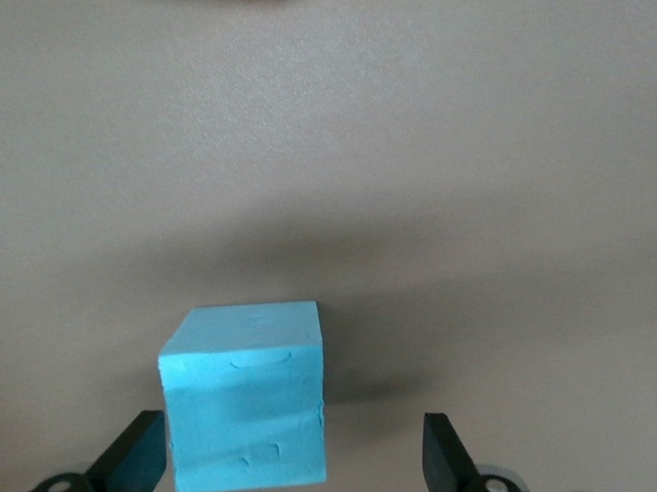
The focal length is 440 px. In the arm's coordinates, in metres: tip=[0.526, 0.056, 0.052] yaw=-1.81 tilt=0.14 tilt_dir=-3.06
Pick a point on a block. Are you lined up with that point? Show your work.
Block: pixel (247, 394)
Where the gripper would land: (296, 416)
Gap right in the picture ≈ -0.018 m
Gap up in the picture ≈ 0.010 m
Picture right, in the arm's axes = (cos(yaw), sin(yaw)) = (cos(-1.81), sin(-1.81)) = (-0.237, -0.972)
Picture up, in the arm's axes = (-sin(yaw), cos(yaw)) = (0.972, -0.237)
Move = gap right * picture right + gap up * picture up = -0.018 * (-0.237, -0.972) + 0.010 * (0.972, -0.237) = (0.014, 0.015) m
Target = tip + move = (0.526, 0.056) + (0.014, 0.015) = (0.540, 0.071) m
Length of the move = sqrt(0.014^2 + 0.015^2) = 0.021 m
Lined up (within 0.02 m)? 0.021 >= 0.02, so no
